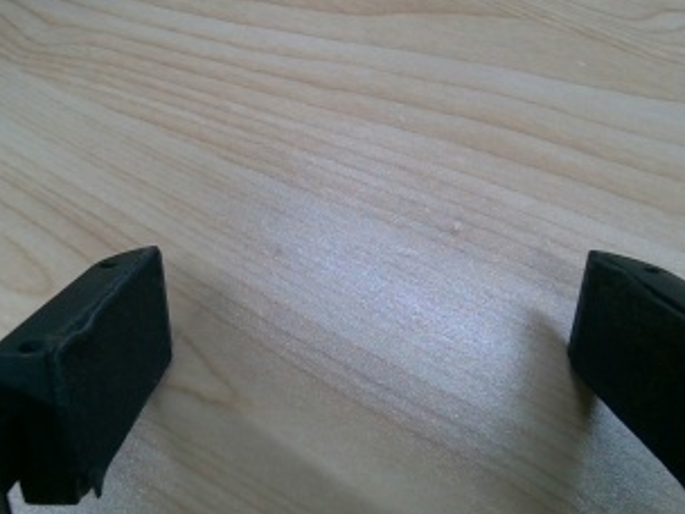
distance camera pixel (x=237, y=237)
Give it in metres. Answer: 0.11 metres
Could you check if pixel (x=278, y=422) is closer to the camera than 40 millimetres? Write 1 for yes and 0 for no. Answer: 0
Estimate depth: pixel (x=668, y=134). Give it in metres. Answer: 0.13 metres
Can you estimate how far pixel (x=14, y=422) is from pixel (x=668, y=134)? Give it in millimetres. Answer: 155 millimetres
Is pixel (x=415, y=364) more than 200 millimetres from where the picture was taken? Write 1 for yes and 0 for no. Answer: 0
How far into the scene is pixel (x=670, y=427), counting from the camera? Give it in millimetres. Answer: 71 millimetres
